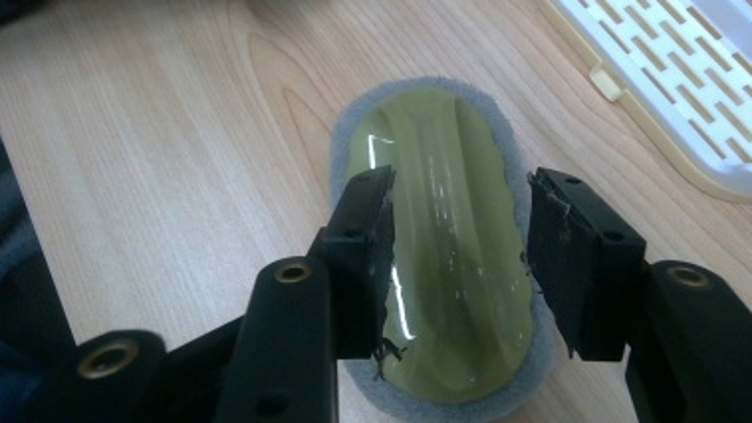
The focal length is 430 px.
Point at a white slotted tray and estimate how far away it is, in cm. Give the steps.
Position in the image: (695, 56)
Edges: (635, 117), (745, 1)
Span in the image = sqrt((745 - 635)**2 + (117 - 1)**2) = 160 px
Actual span ~ 7.4 cm
Distance from the camera = focal length * actual span / span in the image = 430 * 7.4 / 160 = 19.9 cm
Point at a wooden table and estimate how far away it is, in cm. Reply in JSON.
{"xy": [149, 145], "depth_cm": 20.0}
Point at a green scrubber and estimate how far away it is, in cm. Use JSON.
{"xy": [447, 245], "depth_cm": 14.3}
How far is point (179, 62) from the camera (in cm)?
21.6
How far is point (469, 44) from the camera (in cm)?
22.2
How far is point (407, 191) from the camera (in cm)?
15.1
